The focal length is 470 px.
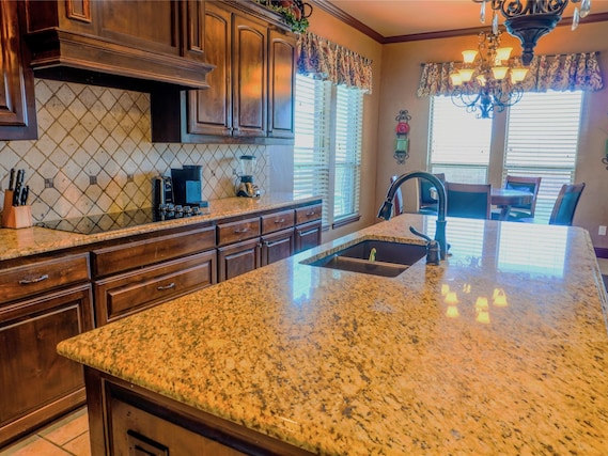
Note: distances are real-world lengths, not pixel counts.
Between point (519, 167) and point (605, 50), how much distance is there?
155 cm

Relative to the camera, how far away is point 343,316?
1.23m

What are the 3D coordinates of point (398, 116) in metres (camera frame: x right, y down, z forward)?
(1.32, -1.56, 6.63)

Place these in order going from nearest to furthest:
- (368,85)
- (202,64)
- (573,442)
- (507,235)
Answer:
1. (573,442)
2. (507,235)
3. (202,64)
4. (368,85)

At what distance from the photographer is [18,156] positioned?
2.47 m

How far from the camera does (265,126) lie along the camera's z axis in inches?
148

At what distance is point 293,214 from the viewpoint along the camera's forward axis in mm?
3876

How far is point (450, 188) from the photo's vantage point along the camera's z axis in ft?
14.1

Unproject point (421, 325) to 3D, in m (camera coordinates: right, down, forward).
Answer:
(0.29, 0.24, 1.17)

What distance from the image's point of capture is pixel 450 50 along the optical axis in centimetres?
620

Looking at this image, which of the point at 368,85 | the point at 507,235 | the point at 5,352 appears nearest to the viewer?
the point at 5,352

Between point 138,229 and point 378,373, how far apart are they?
6.13ft

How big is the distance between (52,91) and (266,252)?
1764mm

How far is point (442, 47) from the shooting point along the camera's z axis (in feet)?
20.5

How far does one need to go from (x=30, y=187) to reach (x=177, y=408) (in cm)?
215

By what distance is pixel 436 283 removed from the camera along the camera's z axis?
5.06ft

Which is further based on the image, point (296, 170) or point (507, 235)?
point (296, 170)

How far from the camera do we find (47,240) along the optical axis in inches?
82.4

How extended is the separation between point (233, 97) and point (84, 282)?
5.84ft

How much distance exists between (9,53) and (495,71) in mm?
3723

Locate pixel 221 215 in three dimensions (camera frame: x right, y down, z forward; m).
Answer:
(-0.53, -0.08, 3.04)

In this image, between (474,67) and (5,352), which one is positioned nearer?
(5,352)

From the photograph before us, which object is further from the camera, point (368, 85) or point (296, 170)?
point (368, 85)
